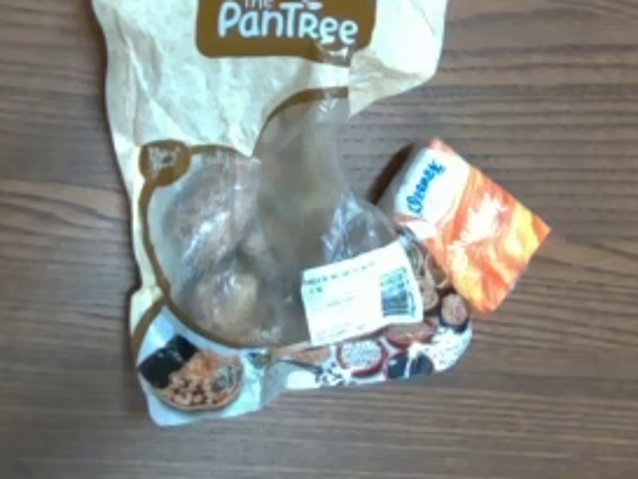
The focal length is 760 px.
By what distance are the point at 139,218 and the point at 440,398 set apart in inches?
6.75

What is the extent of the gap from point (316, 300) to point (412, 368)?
5.8 centimetres

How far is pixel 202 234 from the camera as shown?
0.316 meters

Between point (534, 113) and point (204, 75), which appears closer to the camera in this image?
point (204, 75)

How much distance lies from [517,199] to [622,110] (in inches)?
3.19

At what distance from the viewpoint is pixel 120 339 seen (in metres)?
0.332

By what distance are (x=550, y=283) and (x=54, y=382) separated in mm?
248

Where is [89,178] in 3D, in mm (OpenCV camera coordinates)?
(-101, -27, 331)

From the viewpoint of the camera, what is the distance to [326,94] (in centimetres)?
29.5

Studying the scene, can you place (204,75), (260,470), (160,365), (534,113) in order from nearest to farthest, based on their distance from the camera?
(204,75), (160,365), (260,470), (534,113)

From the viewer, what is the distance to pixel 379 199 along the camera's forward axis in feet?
1.214

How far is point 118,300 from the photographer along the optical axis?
0.333 meters

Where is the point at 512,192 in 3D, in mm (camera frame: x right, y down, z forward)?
(98, -24, 393)

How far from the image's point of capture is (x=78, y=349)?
1.073 feet

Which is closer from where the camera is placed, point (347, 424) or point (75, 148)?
point (75, 148)

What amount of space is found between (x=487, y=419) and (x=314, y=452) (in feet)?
0.300

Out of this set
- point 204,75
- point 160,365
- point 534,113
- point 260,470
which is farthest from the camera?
point 534,113

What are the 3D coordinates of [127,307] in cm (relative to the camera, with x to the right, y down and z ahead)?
(-8.5, 3.0, 33.4)

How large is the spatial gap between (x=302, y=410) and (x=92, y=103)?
0.555 ft

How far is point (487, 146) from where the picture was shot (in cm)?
38.9

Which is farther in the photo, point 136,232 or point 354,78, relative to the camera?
point 136,232

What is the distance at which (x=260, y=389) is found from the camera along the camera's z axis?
328mm

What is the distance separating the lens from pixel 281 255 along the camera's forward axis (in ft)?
1.016
